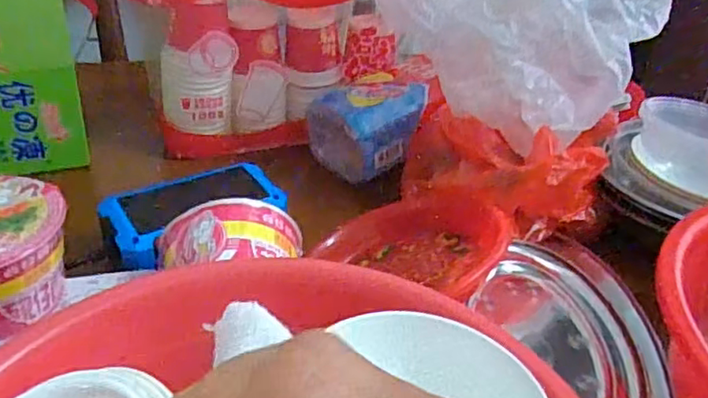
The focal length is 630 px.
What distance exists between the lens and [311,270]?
373 millimetres

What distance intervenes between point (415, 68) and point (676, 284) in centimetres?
35.6

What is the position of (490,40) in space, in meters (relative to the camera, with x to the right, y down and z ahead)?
(0.109, -0.127, 0.502)

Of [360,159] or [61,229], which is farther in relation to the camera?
[360,159]

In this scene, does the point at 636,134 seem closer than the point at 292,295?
No

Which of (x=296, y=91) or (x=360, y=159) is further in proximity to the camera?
(x=296, y=91)

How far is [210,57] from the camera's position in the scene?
592 mm

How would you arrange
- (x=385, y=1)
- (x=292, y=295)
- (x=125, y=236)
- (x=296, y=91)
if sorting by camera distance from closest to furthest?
1. (x=292, y=295)
2. (x=125, y=236)
3. (x=385, y=1)
4. (x=296, y=91)

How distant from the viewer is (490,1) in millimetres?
493

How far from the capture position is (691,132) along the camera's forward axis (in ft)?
1.851

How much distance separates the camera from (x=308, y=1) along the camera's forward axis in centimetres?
59.4

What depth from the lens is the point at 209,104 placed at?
619 mm

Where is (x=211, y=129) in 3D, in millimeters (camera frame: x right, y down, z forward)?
(-143, -70, 631)

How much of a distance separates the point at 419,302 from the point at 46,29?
413 mm

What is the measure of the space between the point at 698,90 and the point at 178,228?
3.445 feet

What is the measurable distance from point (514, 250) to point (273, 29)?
34.0 cm

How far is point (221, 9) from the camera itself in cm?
59.3

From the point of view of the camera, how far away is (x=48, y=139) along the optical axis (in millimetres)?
594

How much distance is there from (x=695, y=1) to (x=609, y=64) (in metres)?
0.736

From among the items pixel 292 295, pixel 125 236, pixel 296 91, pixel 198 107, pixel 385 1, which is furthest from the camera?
pixel 296 91

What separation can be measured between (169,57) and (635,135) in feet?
1.435

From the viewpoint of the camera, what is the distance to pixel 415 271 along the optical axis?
472 millimetres

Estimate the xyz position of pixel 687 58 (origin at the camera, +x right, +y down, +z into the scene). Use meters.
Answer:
(0.588, -0.247, 1.109)
